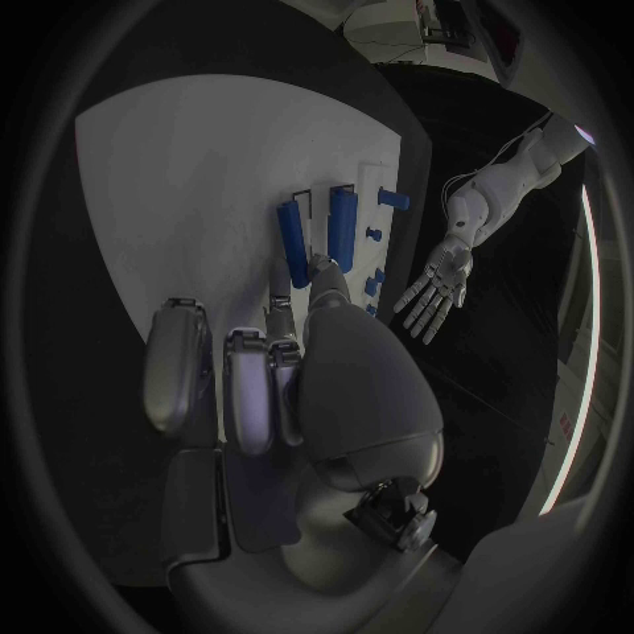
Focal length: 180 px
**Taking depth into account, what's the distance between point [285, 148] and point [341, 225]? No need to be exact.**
Just about 68 millimetres.

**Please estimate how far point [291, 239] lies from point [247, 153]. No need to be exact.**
roughly 57 millimetres

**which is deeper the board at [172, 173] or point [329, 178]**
Point [329, 178] is the more distant one.

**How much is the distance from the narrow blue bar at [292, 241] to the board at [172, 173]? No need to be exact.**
About 87 millimetres, straight-line.

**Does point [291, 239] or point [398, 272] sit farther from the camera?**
That would be point [398, 272].

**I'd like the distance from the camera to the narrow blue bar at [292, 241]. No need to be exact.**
126 millimetres, roughly.

